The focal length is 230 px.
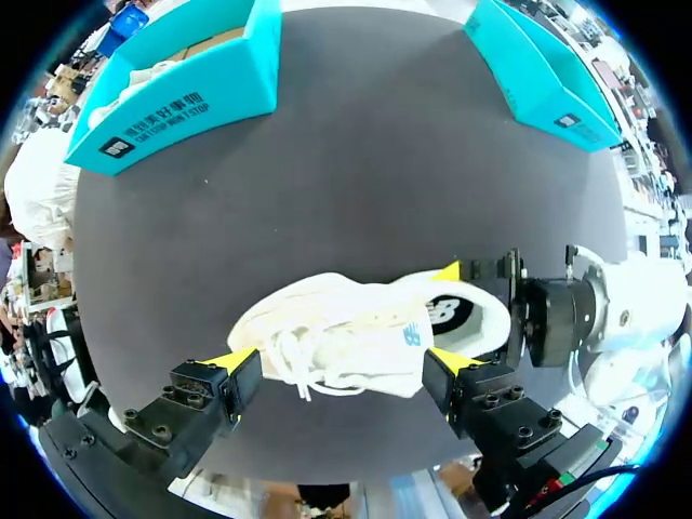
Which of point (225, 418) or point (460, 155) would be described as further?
point (460, 155)

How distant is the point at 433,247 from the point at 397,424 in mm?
269

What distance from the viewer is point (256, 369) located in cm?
10.2

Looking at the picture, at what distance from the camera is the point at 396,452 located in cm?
28.7

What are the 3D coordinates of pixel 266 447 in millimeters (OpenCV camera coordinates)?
(-131, 308, 279)

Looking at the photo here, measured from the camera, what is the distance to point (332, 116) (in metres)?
0.26

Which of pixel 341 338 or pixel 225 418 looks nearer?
pixel 225 418

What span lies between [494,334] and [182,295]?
1.255 feet

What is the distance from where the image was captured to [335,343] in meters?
0.18

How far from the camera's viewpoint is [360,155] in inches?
10.30

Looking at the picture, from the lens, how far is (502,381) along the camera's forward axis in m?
0.06

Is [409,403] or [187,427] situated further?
[409,403]

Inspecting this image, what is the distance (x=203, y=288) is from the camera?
0.26 metres

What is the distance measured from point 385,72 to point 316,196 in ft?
0.77

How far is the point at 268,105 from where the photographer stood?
23.6cm

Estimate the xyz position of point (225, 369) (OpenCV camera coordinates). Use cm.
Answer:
(-4.9, 4.3, 7.8)

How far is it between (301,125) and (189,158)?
0.17 meters
